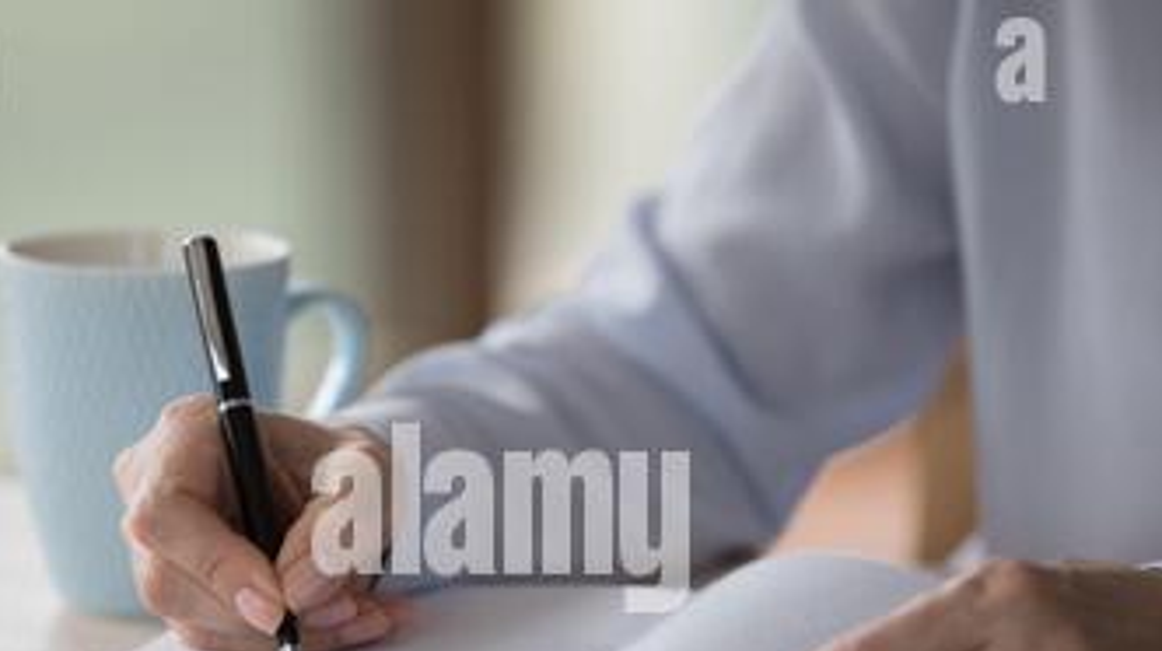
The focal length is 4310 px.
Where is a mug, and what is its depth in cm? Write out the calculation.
Location: (131, 372)
Edge pixels: (29, 498), (257, 236)
Apparent size = √((257 − 29)² + (498 − 236)²) = 347 px
Physical size ≈ 10.7 cm
Distance from the camera = focal length × physical size ÷ apparent size = 4310 × 10.7 ÷ 347 = 132.9 cm
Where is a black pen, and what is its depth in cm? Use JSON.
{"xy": [239, 421], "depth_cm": 122.1}
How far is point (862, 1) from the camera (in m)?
1.49
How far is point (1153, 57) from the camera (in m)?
1.41
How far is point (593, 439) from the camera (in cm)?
142.3
